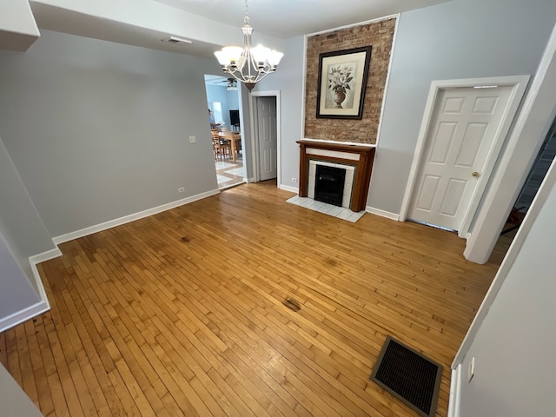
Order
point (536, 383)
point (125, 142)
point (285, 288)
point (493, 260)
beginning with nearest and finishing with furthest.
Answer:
point (536, 383), point (285, 288), point (493, 260), point (125, 142)

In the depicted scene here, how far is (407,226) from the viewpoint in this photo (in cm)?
354

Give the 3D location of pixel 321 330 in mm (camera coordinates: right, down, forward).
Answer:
(379, 1055, 1910)

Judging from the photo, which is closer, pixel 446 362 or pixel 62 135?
pixel 446 362

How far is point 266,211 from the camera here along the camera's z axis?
13.4 feet

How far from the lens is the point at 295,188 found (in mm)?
4945

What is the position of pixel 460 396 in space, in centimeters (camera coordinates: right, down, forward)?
(114, 117, 137)

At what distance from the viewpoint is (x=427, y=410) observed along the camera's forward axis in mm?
1403

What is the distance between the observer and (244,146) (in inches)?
205

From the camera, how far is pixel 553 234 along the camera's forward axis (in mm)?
897

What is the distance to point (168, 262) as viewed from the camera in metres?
2.75

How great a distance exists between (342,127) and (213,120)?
29.0ft

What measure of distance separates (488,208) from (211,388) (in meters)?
3.25

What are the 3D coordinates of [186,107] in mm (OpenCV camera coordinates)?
(-1617, -1786, 3898)

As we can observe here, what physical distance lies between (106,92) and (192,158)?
1.54 metres

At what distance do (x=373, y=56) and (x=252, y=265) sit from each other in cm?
342

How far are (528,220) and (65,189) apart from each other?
463cm

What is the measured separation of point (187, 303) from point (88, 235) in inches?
90.9

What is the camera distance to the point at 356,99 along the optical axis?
11.6ft

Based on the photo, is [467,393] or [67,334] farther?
[67,334]

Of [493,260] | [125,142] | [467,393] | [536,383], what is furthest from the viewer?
[125,142]

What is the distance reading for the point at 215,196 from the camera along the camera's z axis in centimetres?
476
